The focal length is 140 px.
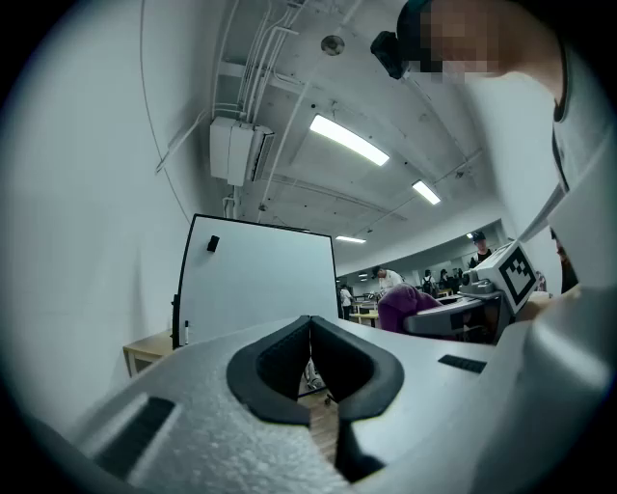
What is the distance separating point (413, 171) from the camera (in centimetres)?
263.7

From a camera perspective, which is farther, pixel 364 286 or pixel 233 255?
pixel 364 286

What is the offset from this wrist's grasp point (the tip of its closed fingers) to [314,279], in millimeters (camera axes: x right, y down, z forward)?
(41, 238, 1065)

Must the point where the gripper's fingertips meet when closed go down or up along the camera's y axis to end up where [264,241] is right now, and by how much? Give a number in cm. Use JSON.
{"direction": "up", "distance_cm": 7.1}

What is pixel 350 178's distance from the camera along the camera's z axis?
2960 millimetres

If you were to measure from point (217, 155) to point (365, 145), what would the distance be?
1938mm

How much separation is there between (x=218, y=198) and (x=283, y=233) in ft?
8.959

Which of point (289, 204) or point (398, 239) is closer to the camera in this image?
point (289, 204)

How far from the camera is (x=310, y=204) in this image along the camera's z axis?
154.90 inches

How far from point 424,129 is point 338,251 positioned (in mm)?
4959

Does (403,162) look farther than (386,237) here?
No

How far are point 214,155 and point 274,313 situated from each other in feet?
6.629

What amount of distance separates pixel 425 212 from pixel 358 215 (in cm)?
232.2

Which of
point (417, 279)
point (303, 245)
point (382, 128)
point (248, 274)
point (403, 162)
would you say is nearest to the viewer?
point (248, 274)

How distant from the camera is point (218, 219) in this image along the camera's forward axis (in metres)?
0.970

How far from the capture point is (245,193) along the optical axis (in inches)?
133.04

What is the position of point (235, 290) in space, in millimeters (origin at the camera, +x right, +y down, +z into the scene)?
(-478, 307, 868)

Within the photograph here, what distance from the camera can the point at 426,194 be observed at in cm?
244.0

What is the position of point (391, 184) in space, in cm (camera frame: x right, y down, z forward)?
(202.7, -144.8, 312.2)

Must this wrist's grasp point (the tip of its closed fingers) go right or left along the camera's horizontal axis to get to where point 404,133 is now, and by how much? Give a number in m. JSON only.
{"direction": "right", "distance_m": 1.574}

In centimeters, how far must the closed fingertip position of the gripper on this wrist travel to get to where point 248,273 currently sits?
95.1

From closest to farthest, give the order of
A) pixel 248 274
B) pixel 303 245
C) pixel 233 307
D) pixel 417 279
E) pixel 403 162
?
pixel 233 307, pixel 248 274, pixel 303 245, pixel 403 162, pixel 417 279

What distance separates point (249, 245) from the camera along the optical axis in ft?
3.345

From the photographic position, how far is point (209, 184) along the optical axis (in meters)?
2.413

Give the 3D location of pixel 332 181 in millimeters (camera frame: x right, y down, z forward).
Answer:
(517, -1379, 3051)

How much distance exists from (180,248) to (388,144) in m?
3.520

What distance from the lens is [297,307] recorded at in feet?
3.360
